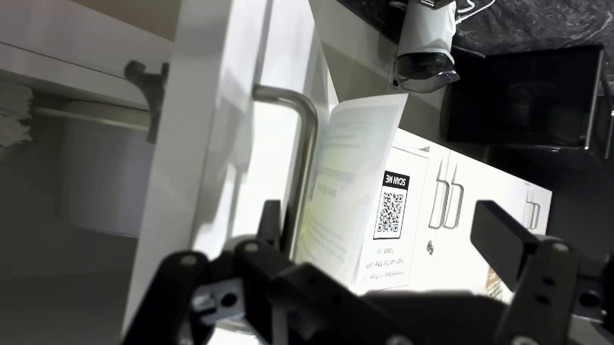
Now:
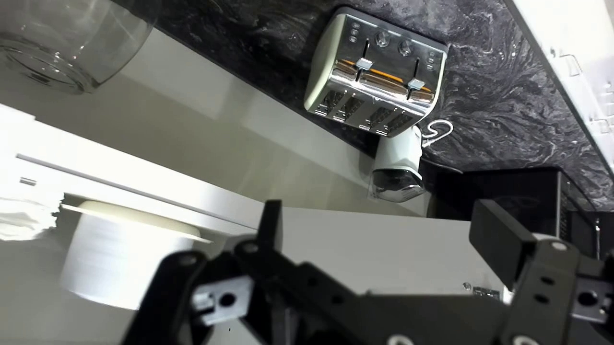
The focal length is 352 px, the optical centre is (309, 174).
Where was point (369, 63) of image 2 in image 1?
out of view
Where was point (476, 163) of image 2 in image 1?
[505, 45]
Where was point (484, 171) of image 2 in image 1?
[510, 54]
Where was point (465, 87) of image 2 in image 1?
out of view
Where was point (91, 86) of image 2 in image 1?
out of view
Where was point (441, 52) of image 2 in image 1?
out of view
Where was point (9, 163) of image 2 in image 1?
out of view
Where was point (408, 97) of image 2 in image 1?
out of view
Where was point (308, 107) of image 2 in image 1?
out of view
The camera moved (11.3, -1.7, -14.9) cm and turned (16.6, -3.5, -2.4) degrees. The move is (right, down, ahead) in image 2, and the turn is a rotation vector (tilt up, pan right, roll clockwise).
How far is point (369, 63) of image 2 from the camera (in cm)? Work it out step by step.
Same point in image 1: out of view, so can't triangulate
Depth by eye ≈ 75.8 cm
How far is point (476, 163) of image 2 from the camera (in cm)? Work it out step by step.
Same point in image 1: (505, 45)
Lens distortion: small
Without the rotation = (505, 45) rotated by (-16.6, 3.5, 2.4) degrees = (525, 158)
Parallax in x = 525 - 476 = 49 px
Pixels from centre = 525 - 309 = 216 px
Depth = (focal length × move right - pixels from centre × move ahead) / parallax = (352 × 11.3 - 216 × (-14.9)) / 49 = (3977.6 - (-3218.4)) / 49 = 7196 / 49 = 146.9 cm
